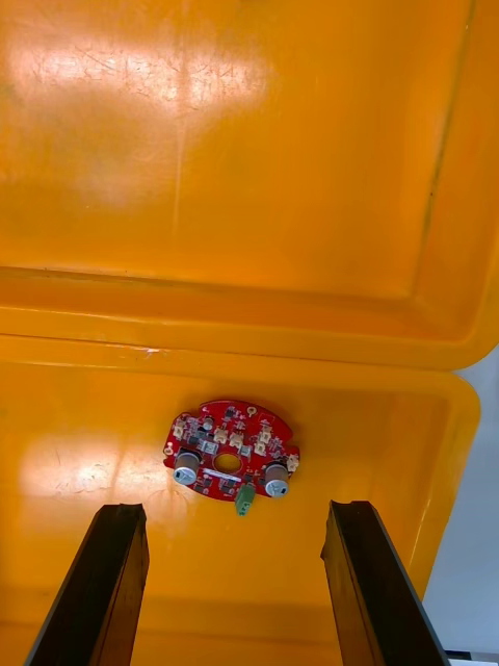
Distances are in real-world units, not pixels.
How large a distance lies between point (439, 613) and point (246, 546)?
18.0cm

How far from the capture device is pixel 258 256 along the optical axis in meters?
0.254

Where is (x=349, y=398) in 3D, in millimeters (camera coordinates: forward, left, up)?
(281, -76, -51)

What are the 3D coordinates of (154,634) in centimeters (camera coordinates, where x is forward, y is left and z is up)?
(35.0, 7.4, -27.0)

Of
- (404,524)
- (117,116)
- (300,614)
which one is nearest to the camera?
(117,116)

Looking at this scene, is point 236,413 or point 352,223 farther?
point 236,413

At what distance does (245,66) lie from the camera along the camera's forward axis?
0.223 metres

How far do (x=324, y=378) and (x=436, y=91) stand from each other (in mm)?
172

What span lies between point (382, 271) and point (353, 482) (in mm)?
157

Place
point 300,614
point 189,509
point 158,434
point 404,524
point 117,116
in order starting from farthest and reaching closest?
point 300,614 → point 189,509 → point 158,434 → point 404,524 → point 117,116

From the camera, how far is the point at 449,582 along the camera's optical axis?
333mm

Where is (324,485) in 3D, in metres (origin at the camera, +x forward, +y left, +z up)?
(0.302, -0.063, -0.121)

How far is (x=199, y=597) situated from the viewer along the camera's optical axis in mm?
341

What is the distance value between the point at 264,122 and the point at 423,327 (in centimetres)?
14.5

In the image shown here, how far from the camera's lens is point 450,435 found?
217 millimetres

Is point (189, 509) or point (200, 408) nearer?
point (200, 408)

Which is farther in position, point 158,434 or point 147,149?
point 158,434

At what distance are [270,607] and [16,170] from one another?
383 millimetres

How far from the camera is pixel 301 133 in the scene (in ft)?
0.765

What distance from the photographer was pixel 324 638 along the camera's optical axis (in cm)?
34.7

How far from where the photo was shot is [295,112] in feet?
0.754

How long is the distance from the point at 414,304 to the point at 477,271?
57mm

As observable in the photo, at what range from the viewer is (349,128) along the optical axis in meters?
0.232
